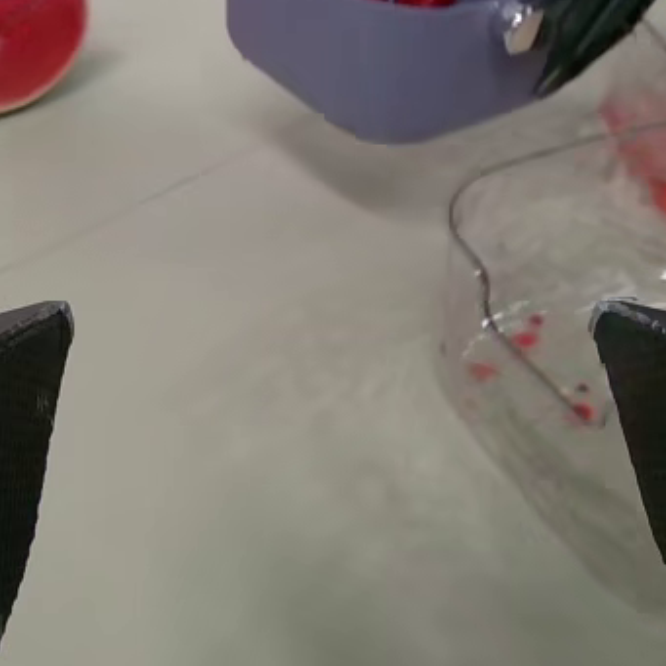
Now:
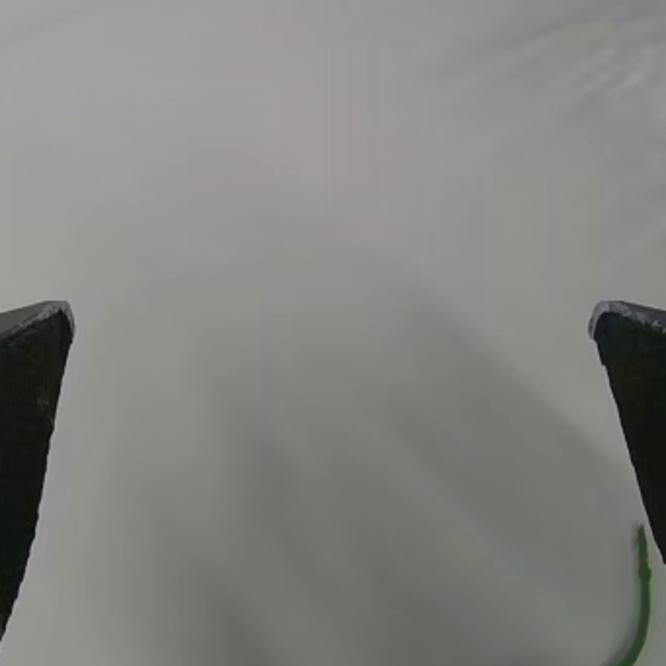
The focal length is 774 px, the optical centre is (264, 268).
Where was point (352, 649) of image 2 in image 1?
out of view
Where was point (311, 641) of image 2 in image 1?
out of view
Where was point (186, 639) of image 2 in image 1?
out of view
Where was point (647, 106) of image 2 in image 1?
[370, 420]
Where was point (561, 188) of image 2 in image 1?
[268, 524]
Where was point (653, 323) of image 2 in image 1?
on the gripper
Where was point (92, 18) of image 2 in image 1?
out of view
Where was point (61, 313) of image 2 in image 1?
on the gripper
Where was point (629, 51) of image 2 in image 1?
[362, 359]
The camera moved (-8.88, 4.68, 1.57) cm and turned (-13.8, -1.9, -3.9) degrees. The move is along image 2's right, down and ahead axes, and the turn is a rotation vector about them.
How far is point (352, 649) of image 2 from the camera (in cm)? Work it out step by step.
In image 1: out of view, so can't triangulate
Estimated depth ≈ 16.1 cm
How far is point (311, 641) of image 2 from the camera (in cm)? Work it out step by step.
In image 1: out of view, so can't triangulate
Estimated depth ≈ 16.1 cm
